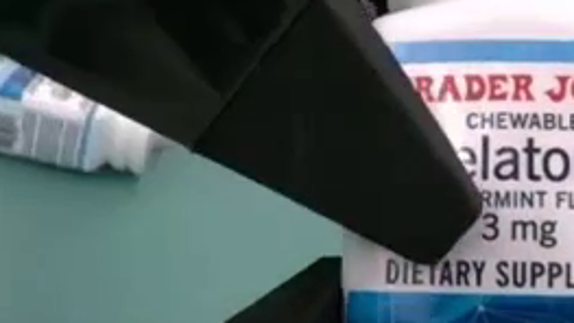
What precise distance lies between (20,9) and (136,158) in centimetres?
29.2

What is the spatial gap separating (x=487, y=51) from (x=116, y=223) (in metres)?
0.306

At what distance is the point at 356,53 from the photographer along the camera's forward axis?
0.291 feet

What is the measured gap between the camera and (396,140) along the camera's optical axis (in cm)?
8.6

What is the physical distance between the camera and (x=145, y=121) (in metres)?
0.105

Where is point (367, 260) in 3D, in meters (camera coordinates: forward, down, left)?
(0.090, 0.013, -0.010)

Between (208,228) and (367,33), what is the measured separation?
0.998ft

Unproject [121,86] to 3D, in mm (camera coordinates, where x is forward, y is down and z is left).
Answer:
(107, -11, 23)

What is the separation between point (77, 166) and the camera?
0.395 metres

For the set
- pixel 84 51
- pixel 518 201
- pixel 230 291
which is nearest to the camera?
pixel 518 201

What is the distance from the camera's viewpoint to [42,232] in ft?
1.143

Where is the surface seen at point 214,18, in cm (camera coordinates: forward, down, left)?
(10.0, -2.0, 0.9)

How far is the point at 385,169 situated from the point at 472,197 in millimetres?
11

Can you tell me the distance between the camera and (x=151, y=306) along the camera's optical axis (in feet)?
1.066

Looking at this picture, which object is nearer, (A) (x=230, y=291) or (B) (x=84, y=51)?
(B) (x=84, y=51)

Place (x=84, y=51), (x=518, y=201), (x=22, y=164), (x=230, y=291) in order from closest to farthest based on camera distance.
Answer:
(x=518, y=201) → (x=84, y=51) → (x=230, y=291) → (x=22, y=164)

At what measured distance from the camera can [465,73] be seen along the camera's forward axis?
0.086 m

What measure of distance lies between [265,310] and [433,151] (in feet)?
0.089

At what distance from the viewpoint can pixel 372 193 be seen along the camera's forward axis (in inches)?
3.45

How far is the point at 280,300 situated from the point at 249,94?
0.027 m

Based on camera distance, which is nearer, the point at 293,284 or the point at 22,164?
the point at 293,284

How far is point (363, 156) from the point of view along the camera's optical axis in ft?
0.290
